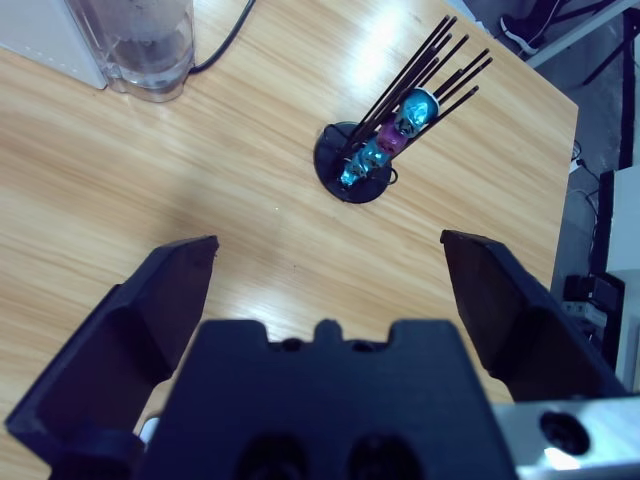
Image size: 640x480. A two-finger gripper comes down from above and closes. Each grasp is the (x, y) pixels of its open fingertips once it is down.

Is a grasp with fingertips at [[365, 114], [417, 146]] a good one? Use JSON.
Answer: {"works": false, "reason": "slips"}

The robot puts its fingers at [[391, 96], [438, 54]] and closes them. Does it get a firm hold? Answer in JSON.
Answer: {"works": true}

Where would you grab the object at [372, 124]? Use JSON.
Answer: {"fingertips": [[388, 56], [442, 92]]}

